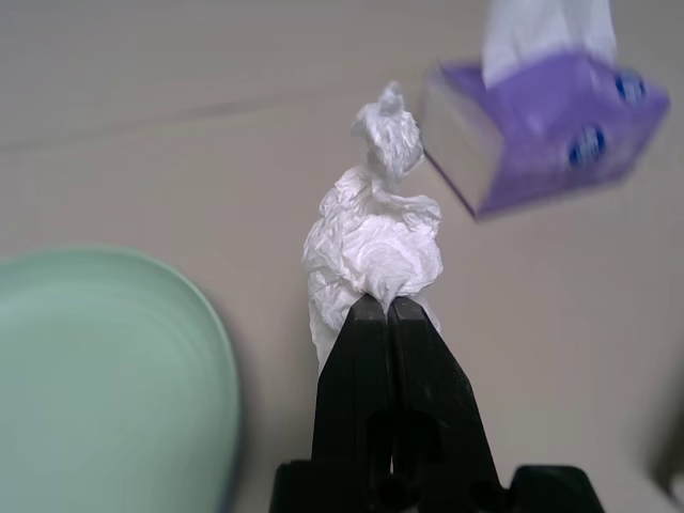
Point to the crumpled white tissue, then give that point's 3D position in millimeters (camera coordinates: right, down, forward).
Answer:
[370, 233], at (9, -8, 135)

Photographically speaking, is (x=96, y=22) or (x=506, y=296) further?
(x=96, y=22)

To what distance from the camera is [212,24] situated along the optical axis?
0.41m

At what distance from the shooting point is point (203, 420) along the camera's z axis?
0.576 ft

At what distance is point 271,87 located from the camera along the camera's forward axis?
336 millimetres

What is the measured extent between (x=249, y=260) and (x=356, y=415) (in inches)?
6.53

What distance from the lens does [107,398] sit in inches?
7.14

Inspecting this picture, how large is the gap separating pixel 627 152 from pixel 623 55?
160mm

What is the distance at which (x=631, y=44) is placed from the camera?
362 mm

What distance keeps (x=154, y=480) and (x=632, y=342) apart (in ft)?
0.72

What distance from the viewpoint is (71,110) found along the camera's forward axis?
0.33 m

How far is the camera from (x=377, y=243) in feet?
0.44

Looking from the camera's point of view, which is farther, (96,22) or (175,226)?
(96,22)

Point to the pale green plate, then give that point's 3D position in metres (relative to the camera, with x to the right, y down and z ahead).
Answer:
[96,363], at (-0.112, 0.048, 0.190)

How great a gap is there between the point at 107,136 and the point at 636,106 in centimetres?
34.6

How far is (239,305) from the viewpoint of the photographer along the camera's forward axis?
0.710ft

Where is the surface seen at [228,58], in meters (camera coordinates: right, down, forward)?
(-0.100, -0.175, 0.366)

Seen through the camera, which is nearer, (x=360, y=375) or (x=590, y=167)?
(x=360, y=375)

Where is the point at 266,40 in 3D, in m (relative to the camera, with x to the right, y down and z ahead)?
(-0.069, -0.200, 0.383)
